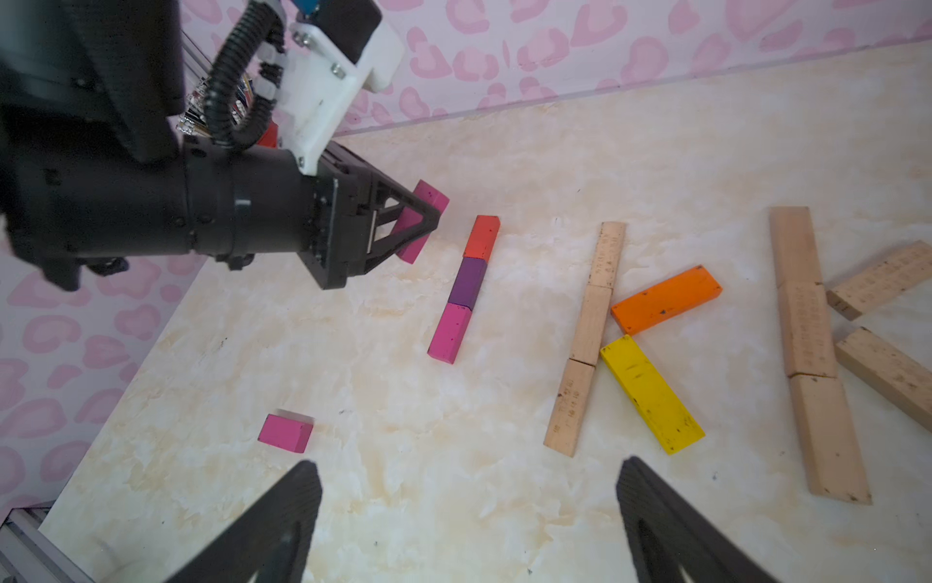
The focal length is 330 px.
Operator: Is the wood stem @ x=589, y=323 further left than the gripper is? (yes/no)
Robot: No.
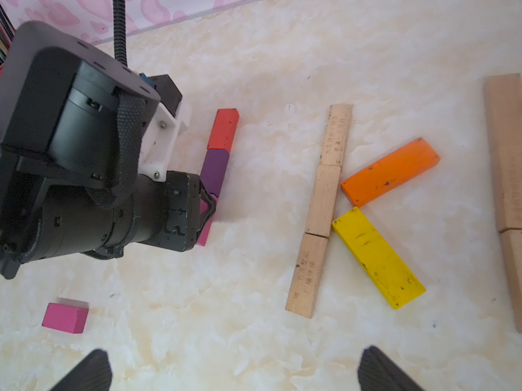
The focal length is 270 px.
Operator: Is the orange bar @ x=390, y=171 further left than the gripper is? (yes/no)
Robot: No.
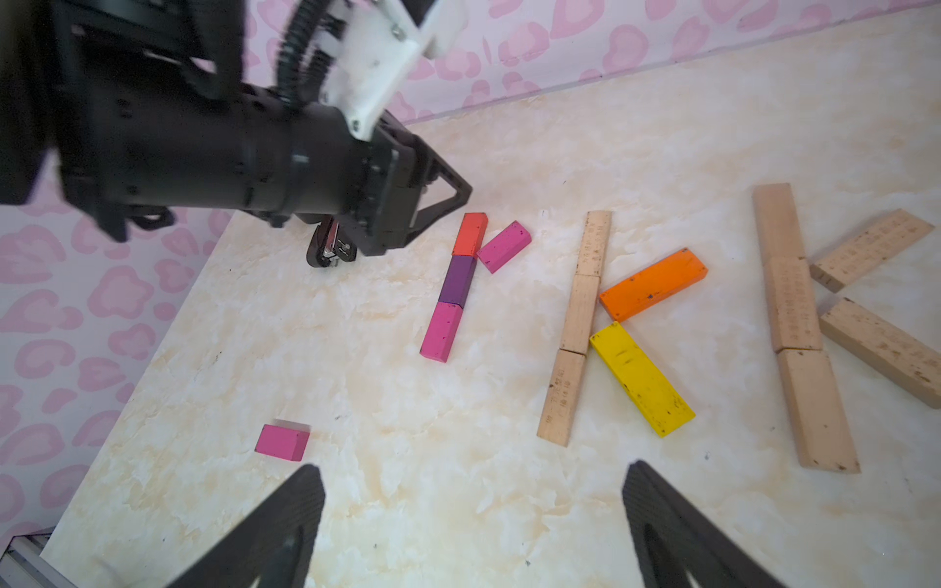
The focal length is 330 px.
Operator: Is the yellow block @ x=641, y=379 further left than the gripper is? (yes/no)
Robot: No.
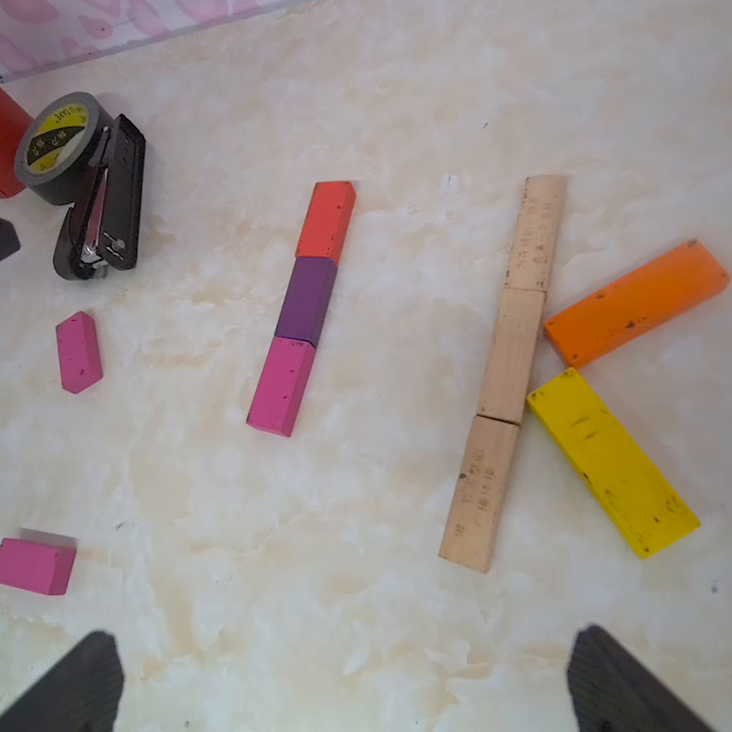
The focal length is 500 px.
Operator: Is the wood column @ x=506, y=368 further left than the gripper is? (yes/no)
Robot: No.
